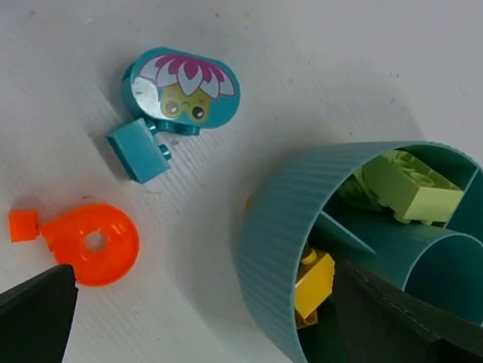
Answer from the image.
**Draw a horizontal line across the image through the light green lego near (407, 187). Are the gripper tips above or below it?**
below

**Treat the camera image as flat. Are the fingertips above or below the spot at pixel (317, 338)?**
above

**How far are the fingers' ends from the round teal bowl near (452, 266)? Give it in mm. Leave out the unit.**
165

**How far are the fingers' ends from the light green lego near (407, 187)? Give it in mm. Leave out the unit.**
130

